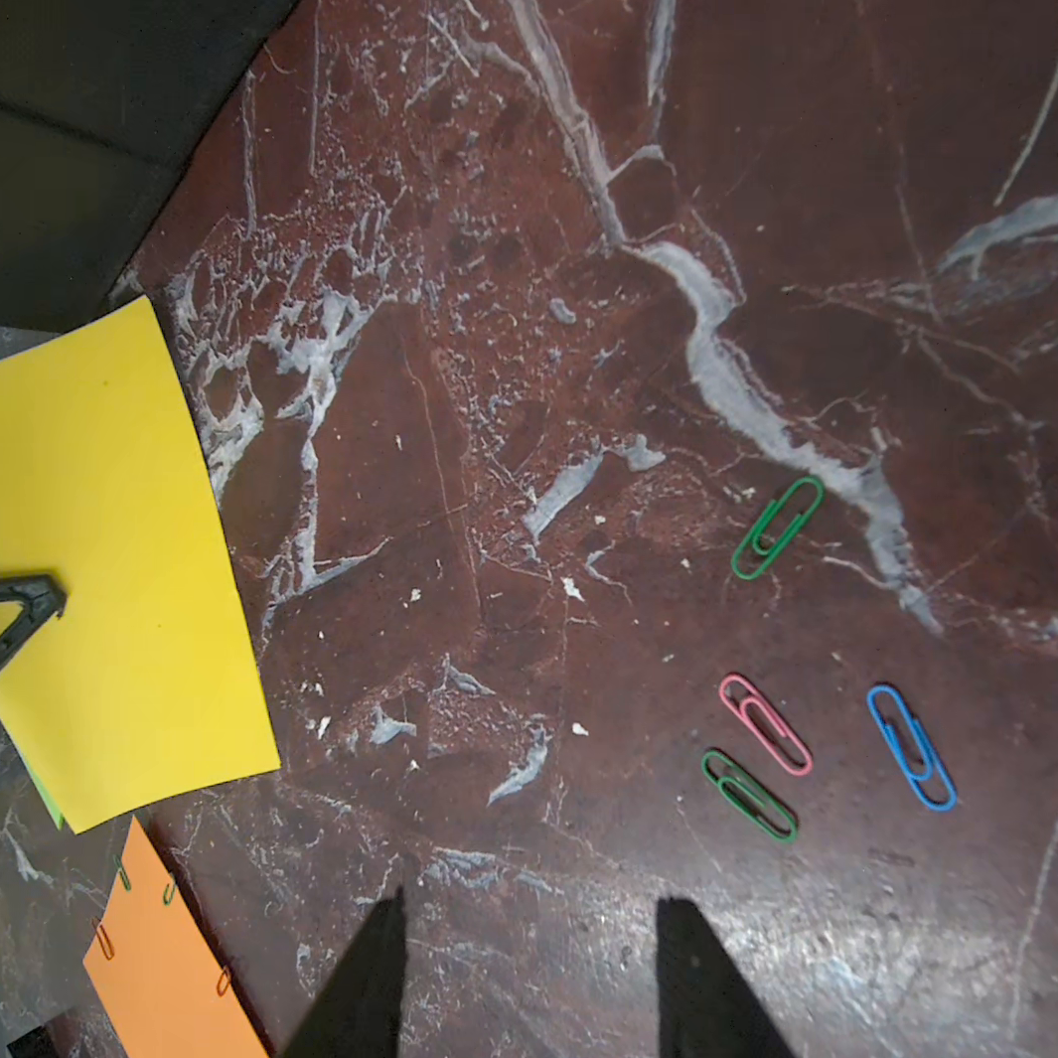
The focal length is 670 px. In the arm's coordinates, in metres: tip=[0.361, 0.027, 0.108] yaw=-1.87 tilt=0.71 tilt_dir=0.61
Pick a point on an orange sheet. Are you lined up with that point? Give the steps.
Orange sheet: pixel (167, 988)
Going straight down, the gripper lands at: (739, 744)
Error right in the image ≈ -0.316 m
Error up in the image ≈ -0.192 m
Image right, in the arm's axes = (cos(yaw), sin(yaw)) = (cos(-1.87), sin(-1.87)) = (-0.295, -0.956)
Image up, in the arm's axes = (-sin(yaw), cos(yaw)) = (0.956, -0.295)
Move = error right × image right + error up × image up = -0.316 × (-0.295, -0.956) + (-0.192) × (0.956, -0.295) = (-0.090, 0.359) m
Target = tip + move = (0.361, 0.027) + (-0.090, 0.359) = (0.271, 0.386) m
Length of the move = √((-0.090)² + 0.359²) = 0.370 m
Lined up (within 0.02 m)? 0.370 ≥ 0.02, so no
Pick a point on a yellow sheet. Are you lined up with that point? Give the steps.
Yellow sheet: pixel (76, 543)
Going straight down, the gripper lands at: (739, 744)
Error right in the image ≈ -0.319 m
Error up in the image ≈ 0.041 m
Image right, in the arm's axes = (cos(yaw), sin(yaw)) = (cos(-1.87), sin(-1.87)) = (-0.295, -0.956)
Image up, in the arm's axes = (-sin(yaw), cos(yaw)) = (0.956, -0.295)
Move = error right × image right + error up × image up = -0.319 × (-0.295, -0.956) + 0.041 × (0.956, -0.295) = (0.133, 0.293) m
Target = tip + move = (0.361, 0.027) + (0.133, 0.293) = (0.494, 0.320) m
Length of the move = √(0.133² + 0.293²) = 0.322 m
Lined up (within 0.02 m)? 0.322 ≥ 0.02, so no
